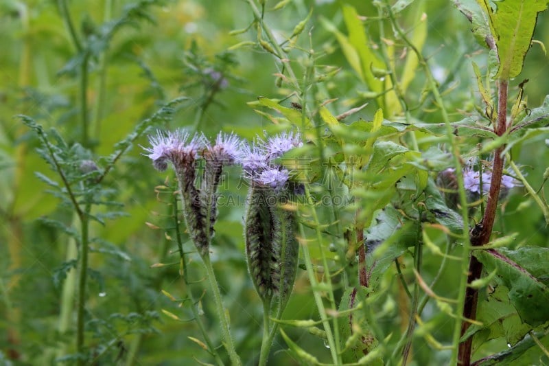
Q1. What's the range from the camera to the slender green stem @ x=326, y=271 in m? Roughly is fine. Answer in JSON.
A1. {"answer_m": 0.37}

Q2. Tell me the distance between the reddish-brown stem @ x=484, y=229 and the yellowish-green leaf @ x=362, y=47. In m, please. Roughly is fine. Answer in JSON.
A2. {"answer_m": 0.19}

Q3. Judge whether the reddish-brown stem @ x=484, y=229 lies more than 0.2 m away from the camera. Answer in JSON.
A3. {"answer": true}

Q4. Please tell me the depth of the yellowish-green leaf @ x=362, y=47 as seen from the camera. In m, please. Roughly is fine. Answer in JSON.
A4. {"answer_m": 0.55}

